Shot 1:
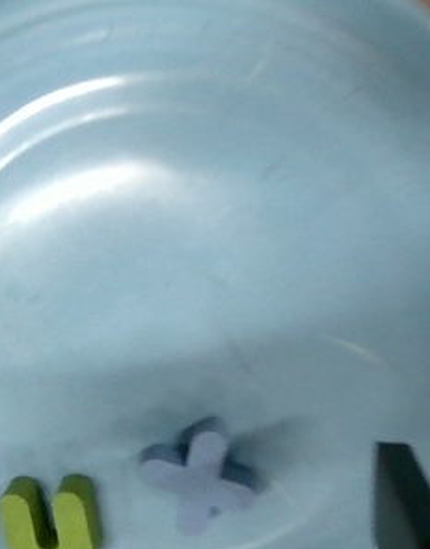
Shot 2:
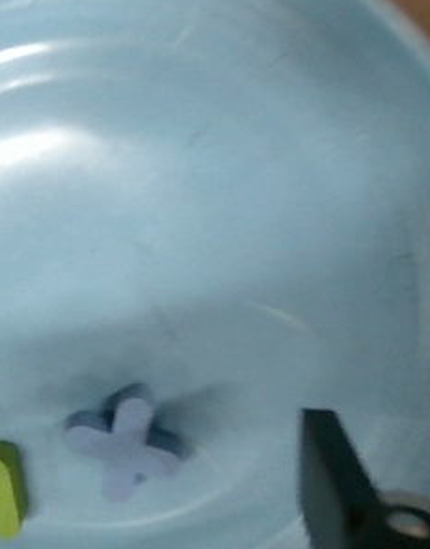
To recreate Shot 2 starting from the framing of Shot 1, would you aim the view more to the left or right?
right

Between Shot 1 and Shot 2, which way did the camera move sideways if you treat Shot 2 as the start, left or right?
left

